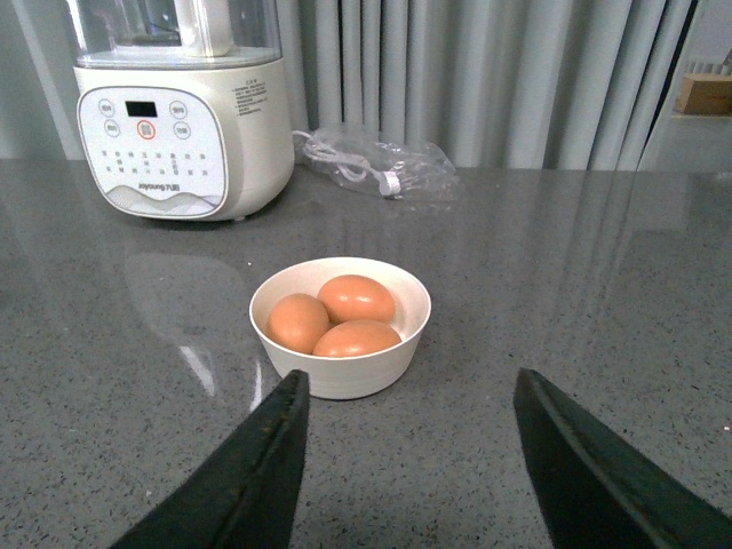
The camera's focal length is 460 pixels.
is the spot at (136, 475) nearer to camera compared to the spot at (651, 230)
yes
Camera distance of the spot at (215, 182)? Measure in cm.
46.2
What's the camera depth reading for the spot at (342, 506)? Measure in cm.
22.7
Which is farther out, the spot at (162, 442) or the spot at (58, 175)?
spot at (58, 175)
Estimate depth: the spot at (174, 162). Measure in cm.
45.4
